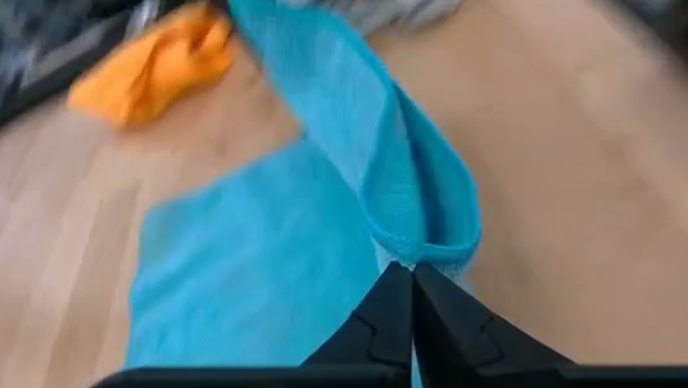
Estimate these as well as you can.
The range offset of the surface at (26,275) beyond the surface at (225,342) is 143 millimeters.
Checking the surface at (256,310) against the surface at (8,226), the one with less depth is the surface at (256,310).
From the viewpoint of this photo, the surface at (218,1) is 236 millimeters away.
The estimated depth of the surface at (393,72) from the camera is 302 millimeters.
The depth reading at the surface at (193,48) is 424 millimeters.
